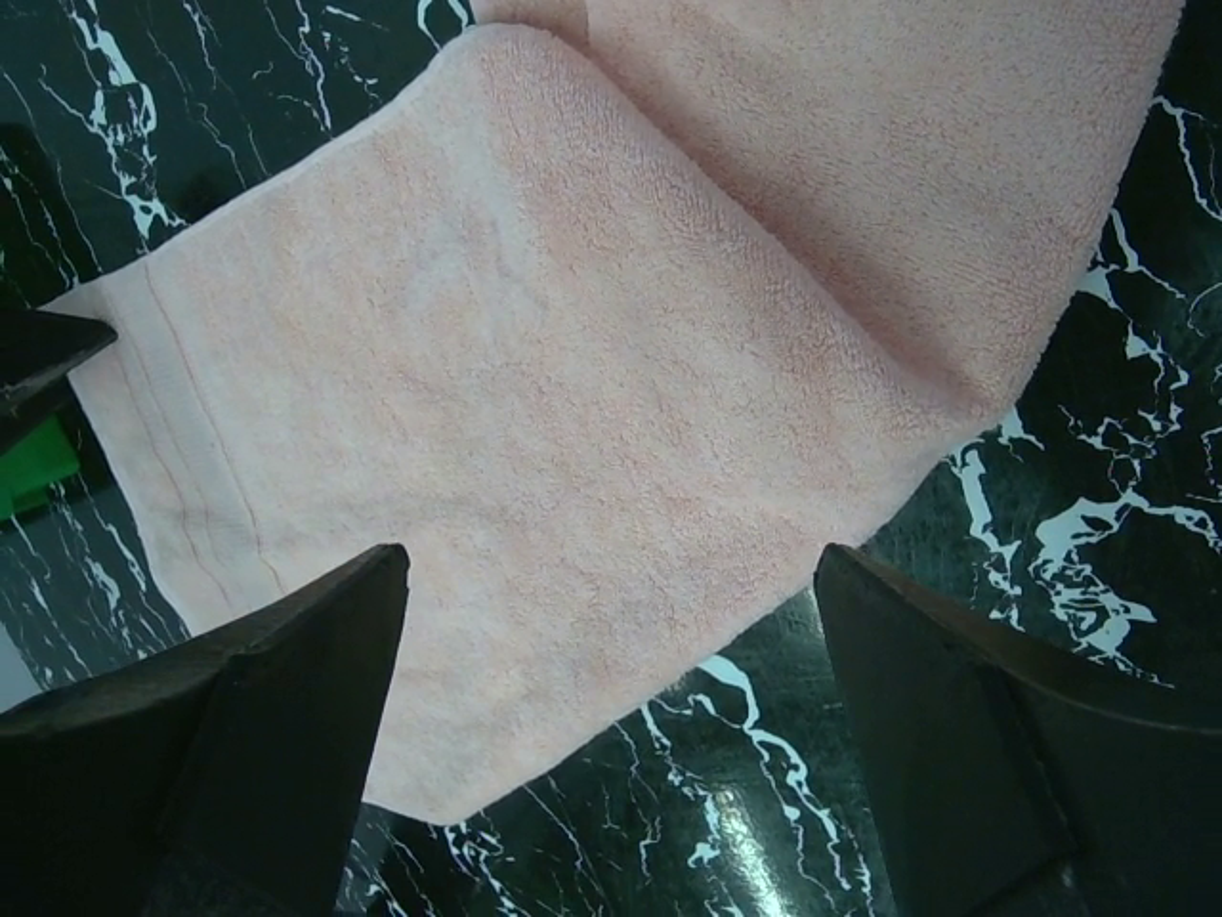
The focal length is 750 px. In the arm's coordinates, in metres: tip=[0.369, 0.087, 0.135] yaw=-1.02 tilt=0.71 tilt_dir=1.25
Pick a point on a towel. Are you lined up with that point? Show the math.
Towel: at (617, 325)
Spot straight below the gripper: (764, 437)
Error right in the picture ≈ -0.054 m
Error up in the picture ≈ 0.029 m
Picture right, in the arm's axes = (cos(yaw), sin(yaw)) = (cos(-1.02), sin(-1.02)) = (0.523, -0.852)
Picture up, in the arm's axes = (-sin(yaw), cos(yaw)) = (0.852, 0.523)
Move = error right * picture right + error up * picture up = -0.054 * (0.523, -0.852) + 0.029 * (0.852, 0.523) = (-0.004, 0.061) m
Goal = tip + move = (0.369, 0.087) + (-0.004, 0.061) = (0.365, 0.148) m
Distance to move = sqrt((-0.004)^2 + 0.061^2) = 0.061 m
Lined up (within 0.02 m)? 0.061 >= 0.02, so no
